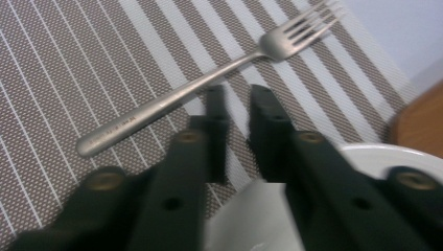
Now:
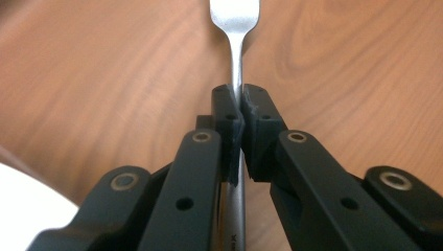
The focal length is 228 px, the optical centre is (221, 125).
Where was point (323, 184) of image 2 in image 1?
on the gripper
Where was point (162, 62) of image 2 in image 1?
out of view
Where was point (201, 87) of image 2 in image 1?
out of view
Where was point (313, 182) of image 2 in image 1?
on the gripper
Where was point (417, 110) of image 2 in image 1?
out of view
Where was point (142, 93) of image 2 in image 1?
out of view
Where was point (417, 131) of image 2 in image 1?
out of view
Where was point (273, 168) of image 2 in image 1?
on the gripper
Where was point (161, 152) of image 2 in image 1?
out of view
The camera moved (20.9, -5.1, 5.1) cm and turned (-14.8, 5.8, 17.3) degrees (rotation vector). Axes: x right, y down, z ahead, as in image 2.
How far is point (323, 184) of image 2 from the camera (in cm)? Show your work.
Match in image 1: it moves with the camera, so can't triangulate
Depth by eye ≈ 5.8 cm
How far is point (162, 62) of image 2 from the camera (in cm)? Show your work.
Match in image 1: out of view, so can't triangulate
Depth by eye ≈ 11.6 cm
